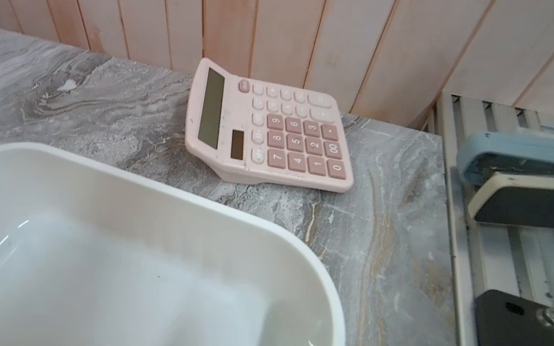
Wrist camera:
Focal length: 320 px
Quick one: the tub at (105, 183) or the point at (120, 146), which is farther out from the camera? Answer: the point at (120, 146)
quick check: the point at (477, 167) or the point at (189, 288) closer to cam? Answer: the point at (189, 288)
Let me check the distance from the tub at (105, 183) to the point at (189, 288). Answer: 0.087 metres
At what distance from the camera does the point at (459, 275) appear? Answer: 0.260 metres
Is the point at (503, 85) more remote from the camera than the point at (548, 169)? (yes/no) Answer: yes
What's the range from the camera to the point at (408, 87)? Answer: 0.409 metres
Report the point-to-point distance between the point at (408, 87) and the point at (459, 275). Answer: 0.218 metres
